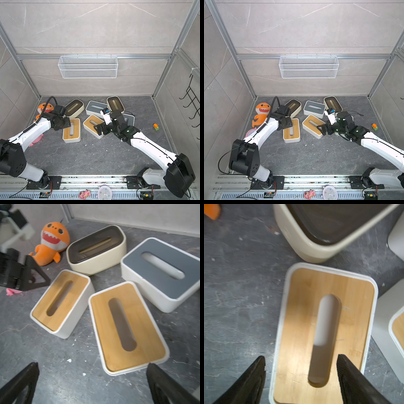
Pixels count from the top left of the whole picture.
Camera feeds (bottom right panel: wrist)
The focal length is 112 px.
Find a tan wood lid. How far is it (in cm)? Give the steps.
Location: (301, 307)
Edge pixels: (277, 331), (368, 346)
Size in the image = √((368 - 277)² + (346 - 331)²) = 92 px
True size ≈ 12.7 cm
Depth = focal length · true size / size in the image = 112 · 12.7 / 92 = 15.5 cm
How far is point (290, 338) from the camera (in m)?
0.147
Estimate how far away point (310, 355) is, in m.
0.150
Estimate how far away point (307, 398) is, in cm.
15.2
